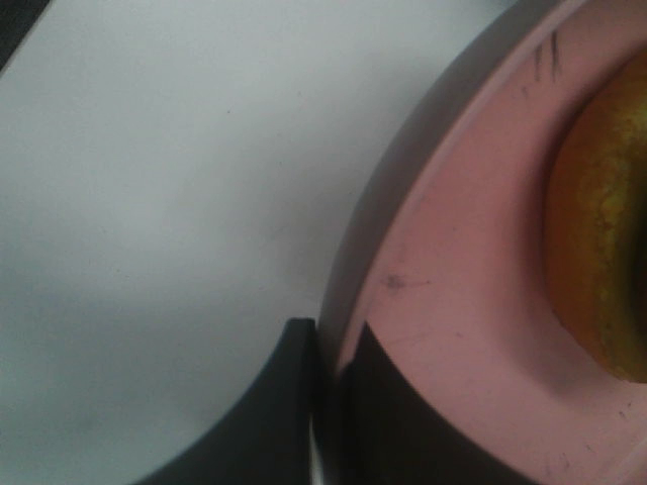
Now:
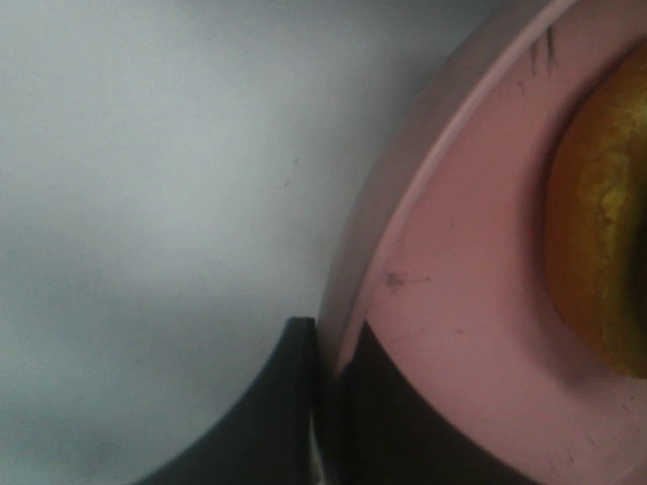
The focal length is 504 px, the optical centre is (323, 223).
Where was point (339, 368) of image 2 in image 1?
on the gripper
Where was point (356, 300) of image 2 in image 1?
moved
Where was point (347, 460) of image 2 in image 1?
on the gripper
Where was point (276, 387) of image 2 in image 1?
on the gripper
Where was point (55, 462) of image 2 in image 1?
hidden
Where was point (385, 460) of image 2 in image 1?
on the gripper
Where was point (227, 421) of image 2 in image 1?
on the gripper
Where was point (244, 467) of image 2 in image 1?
on the gripper
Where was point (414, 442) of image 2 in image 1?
on the gripper
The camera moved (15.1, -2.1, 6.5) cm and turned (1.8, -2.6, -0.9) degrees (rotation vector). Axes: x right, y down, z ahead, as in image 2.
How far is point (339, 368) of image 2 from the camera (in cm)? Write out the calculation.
Same point in image 1: it moves with the camera, so can't triangulate
Depth by eye: about 9.7 cm
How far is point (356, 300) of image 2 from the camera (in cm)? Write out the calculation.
Same point in image 1: it moved, so can't triangulate
Depth by eye: about 9.0 cm
